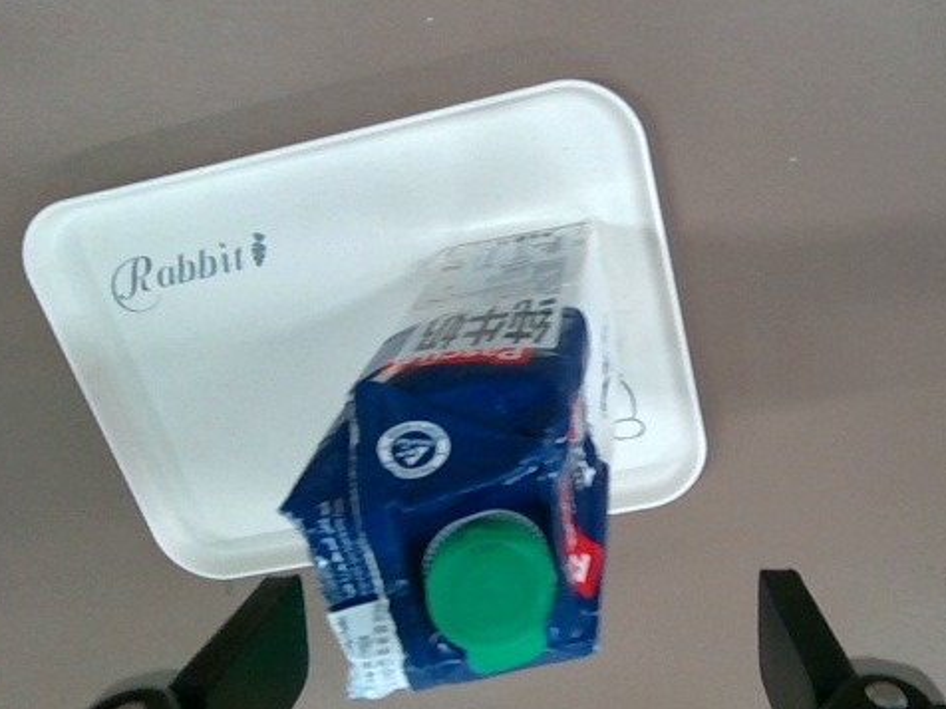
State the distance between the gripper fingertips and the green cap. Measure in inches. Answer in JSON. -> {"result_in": 1.0}
